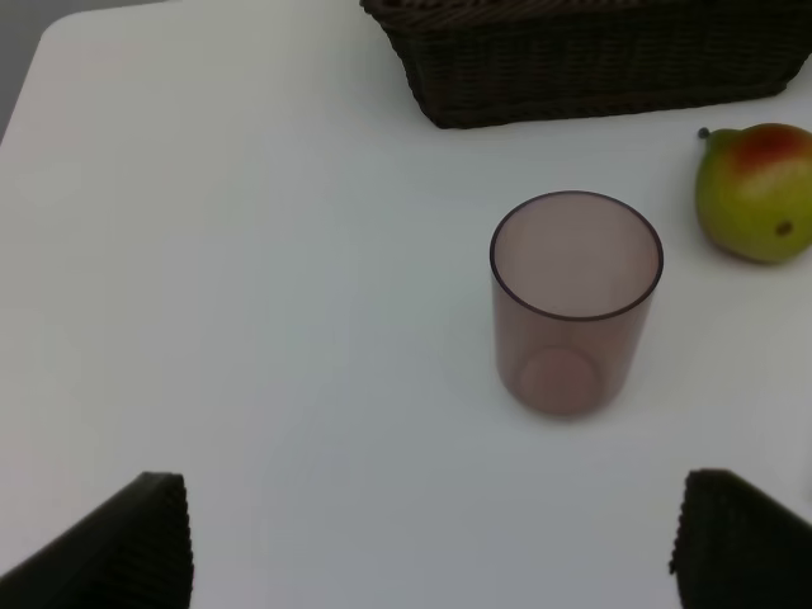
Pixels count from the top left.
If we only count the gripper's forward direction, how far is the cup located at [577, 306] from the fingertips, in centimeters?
21.1 centimeters
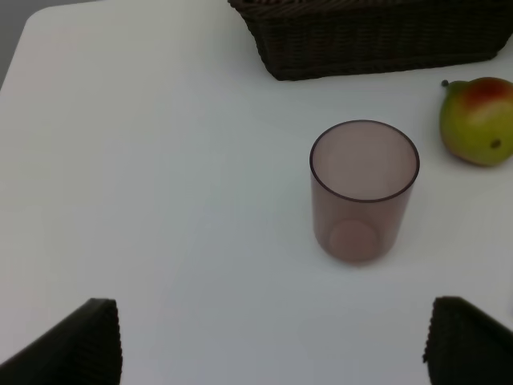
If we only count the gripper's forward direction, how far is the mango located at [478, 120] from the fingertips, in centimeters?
24.4 centimeters
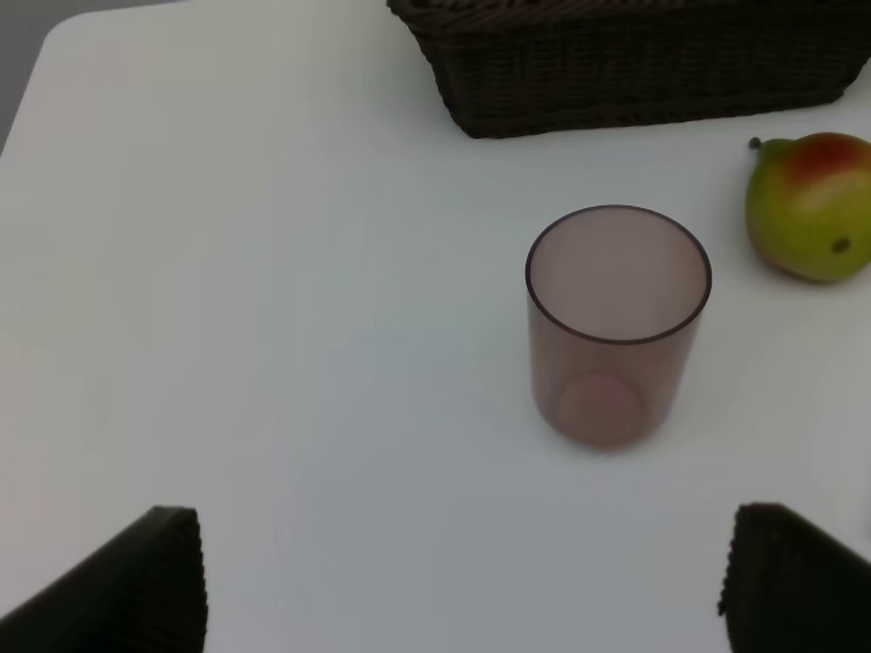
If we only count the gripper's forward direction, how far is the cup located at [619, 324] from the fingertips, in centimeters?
21.1 centimeters
